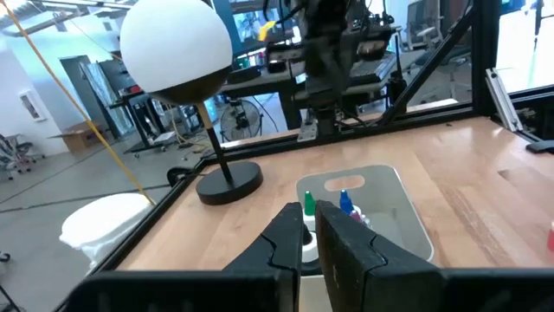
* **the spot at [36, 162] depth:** 525.0 cm
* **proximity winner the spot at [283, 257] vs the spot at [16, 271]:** the spot at [283, 257]
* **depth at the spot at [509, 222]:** 36.0 cm
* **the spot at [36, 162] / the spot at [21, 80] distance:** 150.2 cm
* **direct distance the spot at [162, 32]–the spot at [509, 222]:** 59.5 cm
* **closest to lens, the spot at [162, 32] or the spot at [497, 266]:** the spot at [497, 266]
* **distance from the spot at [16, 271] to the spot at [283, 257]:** 300.3 cm
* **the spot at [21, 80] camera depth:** 481.0 cm
